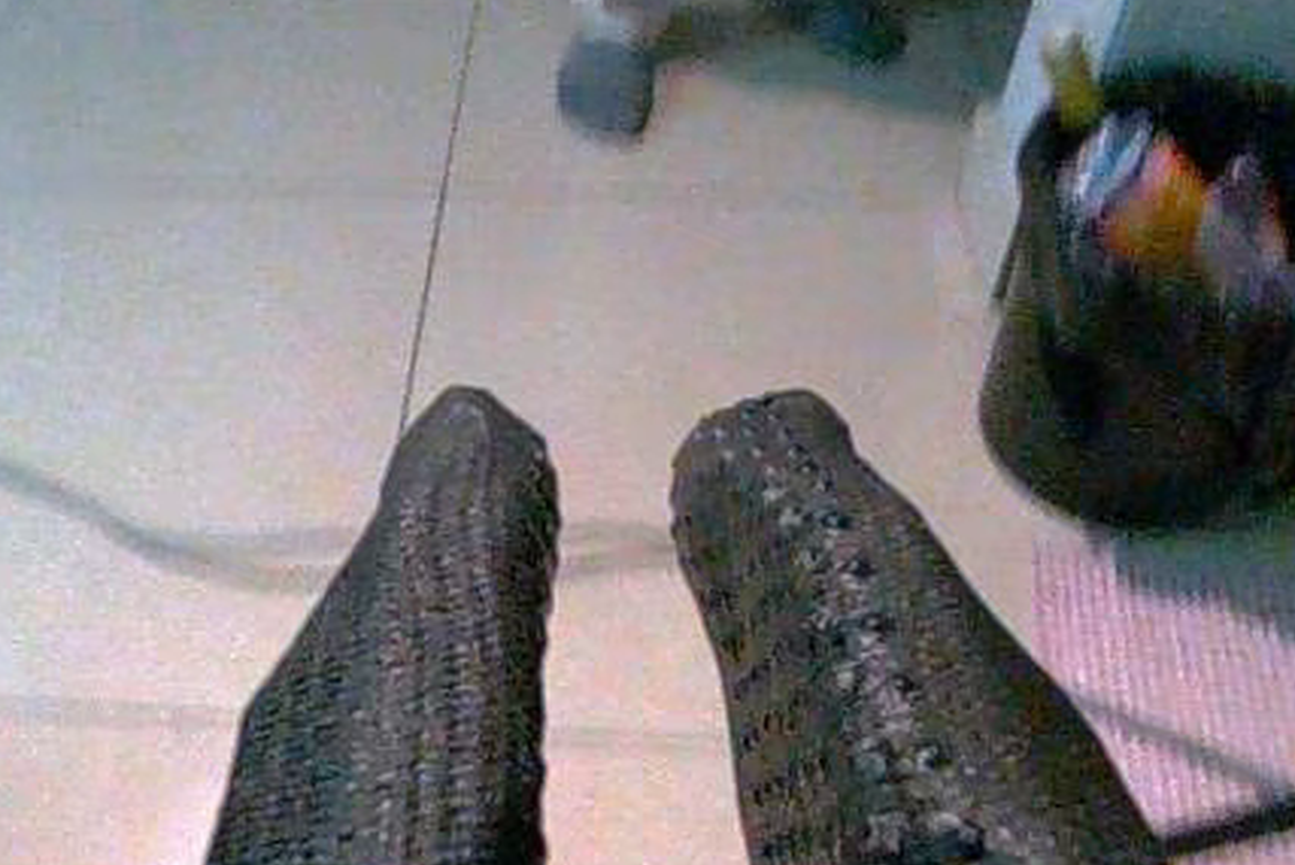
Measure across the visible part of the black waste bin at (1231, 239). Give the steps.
True span ≈ 34.0 cm
Opposite edges: (1177, 526), (1263, 75)
Span in pixels = √((1263 − 1177)² + (526 − 75)²) = 459 px
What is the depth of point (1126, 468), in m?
0.891
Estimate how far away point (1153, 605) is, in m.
0.909
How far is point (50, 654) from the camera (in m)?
0.871
